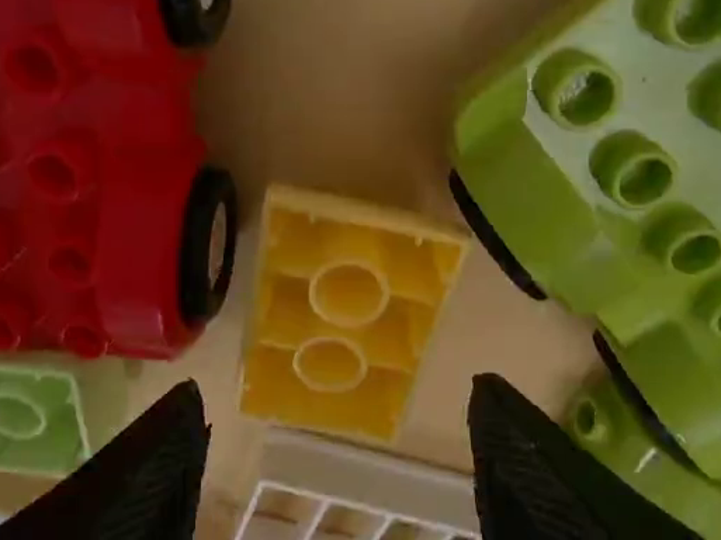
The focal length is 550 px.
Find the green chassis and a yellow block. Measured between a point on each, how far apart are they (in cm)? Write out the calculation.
Green chassis: pixel (536, 189), depth ≈ 7.6 cm
Yellow block: pixel (332, 331), depth ≈ 9.5 cm
Gap in the image plane ≈ 3.7 cm
Depth gap = 9.5 - 7.6 = 1.9 cm
Distance = √(gap in the image plane² + depth gap²) = √(3.7² + 1.9²) = 4.2 cm
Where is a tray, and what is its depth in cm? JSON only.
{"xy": [339, 62], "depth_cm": 9.6}
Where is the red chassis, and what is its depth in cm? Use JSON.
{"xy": [87, 6], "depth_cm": 6.6}
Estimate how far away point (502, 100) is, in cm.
7.6
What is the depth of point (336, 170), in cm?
10.5
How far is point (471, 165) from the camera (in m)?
0.080
